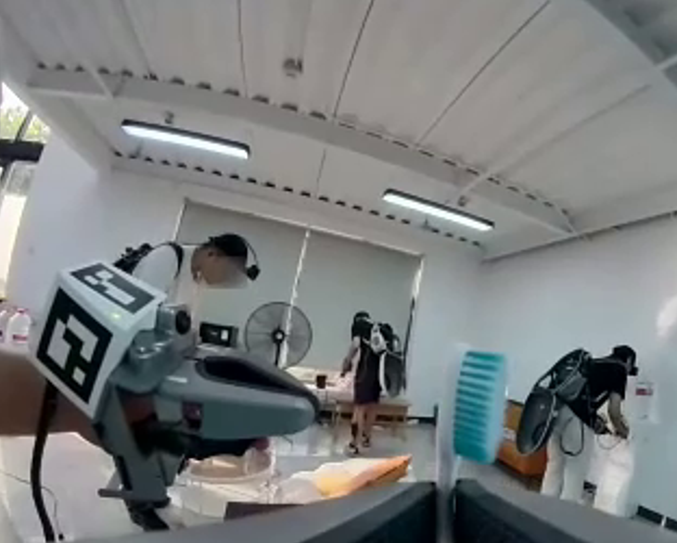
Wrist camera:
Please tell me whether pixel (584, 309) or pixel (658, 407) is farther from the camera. pixel (584, 309)
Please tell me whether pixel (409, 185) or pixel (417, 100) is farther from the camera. pixel (409, 185)
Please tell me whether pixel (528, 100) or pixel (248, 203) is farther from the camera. pixel (248, 203)
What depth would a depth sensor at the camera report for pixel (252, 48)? Roughly 2.02 m from the viewpoint.
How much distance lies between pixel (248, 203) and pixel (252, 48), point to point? Looks like 2.67 m.
